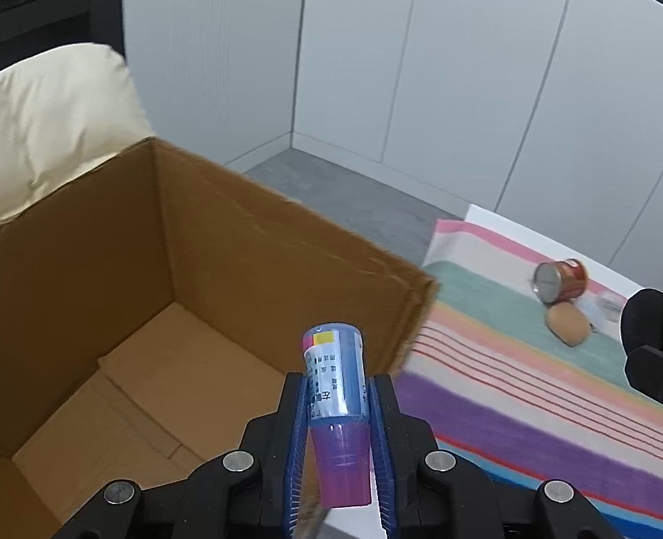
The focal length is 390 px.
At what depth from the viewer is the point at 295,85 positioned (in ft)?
4.781

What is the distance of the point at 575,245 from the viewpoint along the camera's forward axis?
1.180 meters

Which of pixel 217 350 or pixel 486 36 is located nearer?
pixel 217 350

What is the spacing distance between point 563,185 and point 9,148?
1.372 m

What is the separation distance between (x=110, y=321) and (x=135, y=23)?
0.821 m

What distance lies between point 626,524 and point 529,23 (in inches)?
47.11

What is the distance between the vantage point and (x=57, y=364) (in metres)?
0.303

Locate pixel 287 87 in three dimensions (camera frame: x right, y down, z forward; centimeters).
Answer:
(-17.3, -71.6, 142.3)

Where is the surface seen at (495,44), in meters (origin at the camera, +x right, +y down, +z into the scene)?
(0.494, -0.687, 0.973)

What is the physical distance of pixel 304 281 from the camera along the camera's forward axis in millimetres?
304

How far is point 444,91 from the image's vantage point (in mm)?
1158

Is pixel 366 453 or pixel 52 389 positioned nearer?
pixel 366 453

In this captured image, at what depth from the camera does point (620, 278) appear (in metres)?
0.543

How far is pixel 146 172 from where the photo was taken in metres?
0.316

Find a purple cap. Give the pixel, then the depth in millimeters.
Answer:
[342,465], 106 millimeters

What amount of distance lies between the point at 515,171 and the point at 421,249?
1.377 ft

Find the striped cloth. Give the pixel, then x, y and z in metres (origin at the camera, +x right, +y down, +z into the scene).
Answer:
(529, 386), at (0.216, 0.126, 0.376)

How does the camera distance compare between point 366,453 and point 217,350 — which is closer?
point 366,453

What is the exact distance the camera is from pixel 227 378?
1.278ft

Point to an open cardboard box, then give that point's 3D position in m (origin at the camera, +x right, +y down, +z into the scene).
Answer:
[36,316], at (-0.250, 0.037, 0.263)
